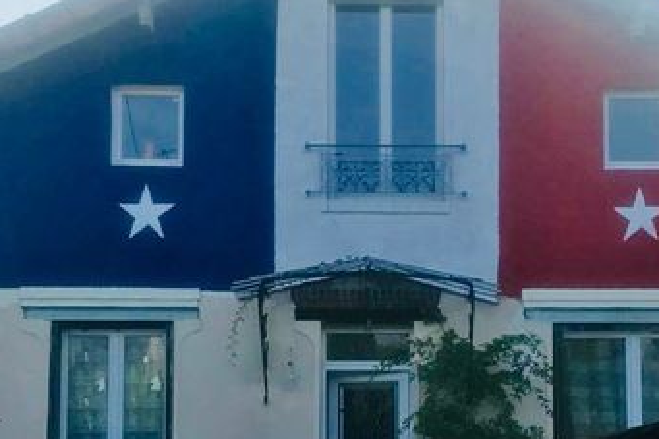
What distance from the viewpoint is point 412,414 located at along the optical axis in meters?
14.2

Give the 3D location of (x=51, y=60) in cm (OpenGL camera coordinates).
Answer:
(-244, 139, -1478)

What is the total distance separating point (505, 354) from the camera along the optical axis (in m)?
14.2

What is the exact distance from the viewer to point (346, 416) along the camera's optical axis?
48.1 ft

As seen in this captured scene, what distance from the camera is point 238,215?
14584mm

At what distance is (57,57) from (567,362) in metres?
5.22

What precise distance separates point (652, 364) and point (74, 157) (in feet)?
17.7

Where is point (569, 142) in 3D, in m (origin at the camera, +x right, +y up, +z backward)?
(2.11, 0.68, -14.62)

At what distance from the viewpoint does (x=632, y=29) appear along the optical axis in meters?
14.6

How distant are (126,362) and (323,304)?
183 centimetres

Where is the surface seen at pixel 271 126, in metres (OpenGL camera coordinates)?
(-0.51, 0.81, -14.68)

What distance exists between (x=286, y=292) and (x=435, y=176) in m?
1.65

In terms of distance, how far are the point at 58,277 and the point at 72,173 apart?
92 cm

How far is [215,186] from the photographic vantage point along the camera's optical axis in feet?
48.0

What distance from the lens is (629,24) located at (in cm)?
1468

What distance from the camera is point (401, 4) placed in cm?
1499

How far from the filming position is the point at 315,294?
46.7 ft

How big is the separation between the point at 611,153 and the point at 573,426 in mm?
2424
